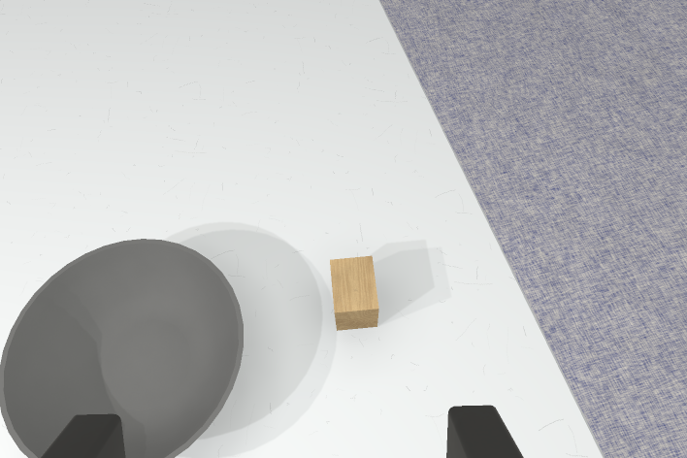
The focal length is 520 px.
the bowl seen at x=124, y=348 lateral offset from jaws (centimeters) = left 12
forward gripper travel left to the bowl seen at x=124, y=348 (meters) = 0.21
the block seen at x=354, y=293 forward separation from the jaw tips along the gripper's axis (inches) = 8
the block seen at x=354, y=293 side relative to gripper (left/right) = right
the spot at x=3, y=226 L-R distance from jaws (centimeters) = left 23
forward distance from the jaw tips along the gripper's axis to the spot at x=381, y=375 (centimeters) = 19
